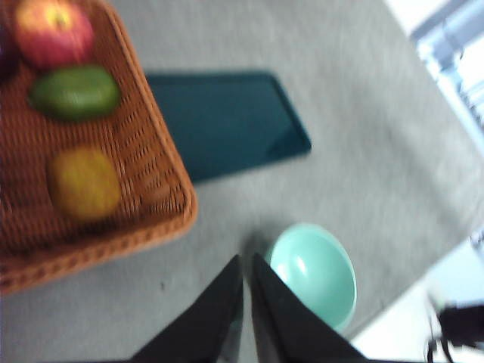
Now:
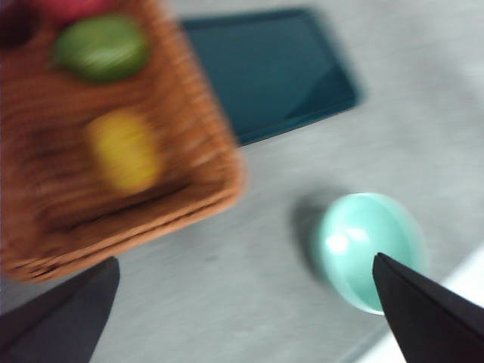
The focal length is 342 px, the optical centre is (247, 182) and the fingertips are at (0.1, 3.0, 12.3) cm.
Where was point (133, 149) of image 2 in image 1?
[96, 178]
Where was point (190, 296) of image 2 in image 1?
[137, 321]
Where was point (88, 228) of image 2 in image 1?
[42, 251]
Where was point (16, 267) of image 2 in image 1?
out of view
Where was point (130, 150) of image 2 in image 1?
[93, 180]
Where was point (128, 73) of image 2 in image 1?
[99, 115]
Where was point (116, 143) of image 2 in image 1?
[82, 172]
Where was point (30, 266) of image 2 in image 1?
out of view
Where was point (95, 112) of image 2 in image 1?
[64, 146]
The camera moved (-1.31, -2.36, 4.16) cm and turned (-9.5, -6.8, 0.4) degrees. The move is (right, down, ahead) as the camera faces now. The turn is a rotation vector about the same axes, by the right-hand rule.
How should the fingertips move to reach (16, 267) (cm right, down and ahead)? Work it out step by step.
In image 1: out of view, so can't triangulate
Depth by eye ≈ 21.5 cm
Right of the camera = (x - centre x) · depth / focal length = (16 - 247) · 21.5 / 342 = -14.5 cm
Down from the camera = (y - centre y) · depth / focal length = (267 - 182) · 21.5 / 342 = 5.3 cm
From the fingertips = (right, down, depth) - fingertips = (-14.5, 5.3, 21.5) - (0.1, 3.0, 12.3) = (-14.6, 2.3, 9.2) cm
Would closing now pinch that exact spot? no
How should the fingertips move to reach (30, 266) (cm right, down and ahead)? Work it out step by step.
In image 1: out of view, so can't triangulate
Depth by eye ≈ 21.8 cm
Right of the camera = (x - centre x) · depth / focal length = (30 - 247) · 21.8 / 342 = -13.8 cm
Down from the camera = (y - centre y) · depth / focal length = (266 - 182) · 21.8 / 342 = 5.4 cm
From the fingertips = (right, down, depth) - fingertips = (-13.8, 5.4, 21.8) - (0.1, 3.0, 12.3) = (-13.9, 2.4, 9.5) cm
Would closing now pinch that exact spot? no
